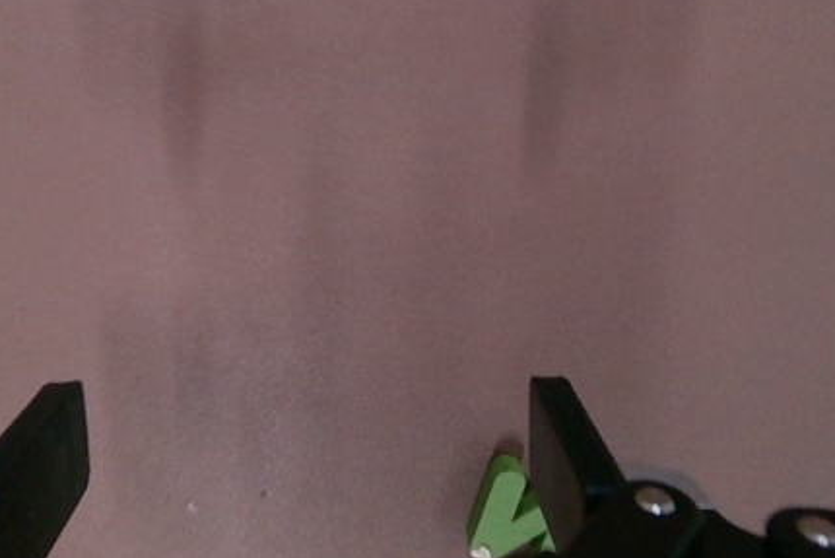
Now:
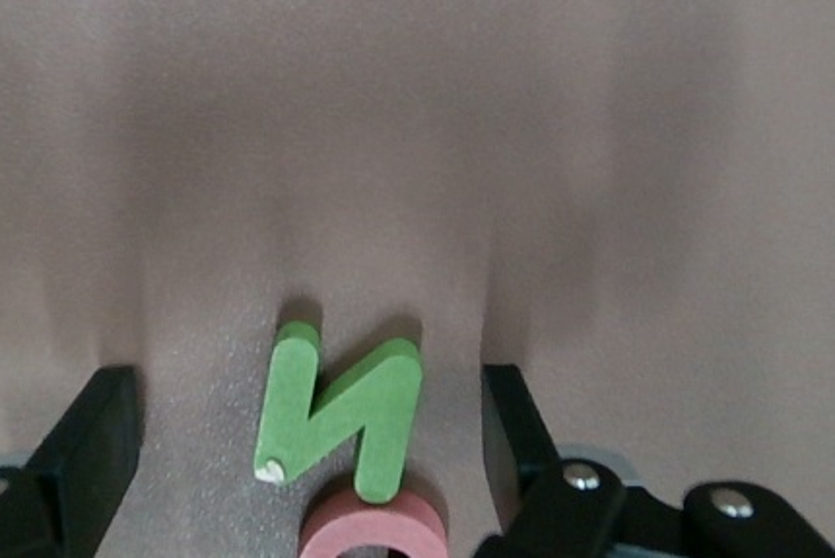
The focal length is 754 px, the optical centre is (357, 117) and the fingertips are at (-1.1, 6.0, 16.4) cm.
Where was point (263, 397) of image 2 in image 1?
[481, 510]
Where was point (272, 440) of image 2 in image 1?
[485, 535]
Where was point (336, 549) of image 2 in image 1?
out of view
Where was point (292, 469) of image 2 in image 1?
[497, 551]
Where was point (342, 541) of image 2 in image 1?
out of view
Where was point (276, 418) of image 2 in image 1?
[489, 522]
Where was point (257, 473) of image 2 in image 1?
[471, 553]
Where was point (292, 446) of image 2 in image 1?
[498, 538]
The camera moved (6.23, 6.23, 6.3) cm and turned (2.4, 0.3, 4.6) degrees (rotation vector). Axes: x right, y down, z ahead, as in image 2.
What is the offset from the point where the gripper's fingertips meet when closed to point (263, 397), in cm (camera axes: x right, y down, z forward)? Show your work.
Same point in image 1: (481, 510)
Lens distortion: small
With the camera's turn undone = (481, 510) rotated by (-2.4, -0.3, -4.6) degrees = (513, 539)
Parallax in x = 513 - 263 = 250 px
Pixels from centre = 513 - 357 = 156 px
Depth = (focal length * move right - pixels from centre * move ahead) / parallax = (754 * 6.23 - 156 * 6.3) / 250 = (4697.42 - 982.8) / 250 = 3714.62 / 250 = 14.9 cm
Right of the camera = (x - centre x) * depth / focal length = (263 - 357) * 14.9 / 754 = -1.9 cm
Down from the camera = (y - centre y) * depth / focal length = (397 - 117) * 14.9 / 754 = 5.5 cm
From the fingertips = (right, down, depth) - fingertips = (-1.9, 5.5, 14.9) - (-1.1, 6.0, 16.4) = (-0.8, -0.5, -1.5) cm
Between the fingers? yes
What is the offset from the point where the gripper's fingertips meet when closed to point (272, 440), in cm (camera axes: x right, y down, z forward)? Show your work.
Same point in image 1: (485, 535)
Lens distortion: small
With the camera's turn undone = (485, 535) rotated by (-2.4, -0.3, -4.6) degrees = (519, 565)
Parallax in x = 519 - 272 = 247 px
Pixels from centre = 519 - 357 = 162 px
Depth = (focal length * move right - pixels from centre * move ahead) / parallax = (754 * 6.23 - 162 * 6.3) / 247 = (4697.42 - 1020.6) / 247 = 3676.82 / 247 = 14.9 cm
Right of the camera = (x - centre x) * depth / focal length = (272 - 357) * 14.9 / 754 = -1.7 cm
Down from the camera = (y - centre y) * depth / focal length = (440 - 117) * 14.9 / 754 = 6.4 cm
From the fingertips = (right, down, depth) - fingertips = (-1.7, 6.4, 14.9) - (-1.1, 6.0, 16.4) = (-0.6, 0.4, -1.5) cm
Between the fingers? yes
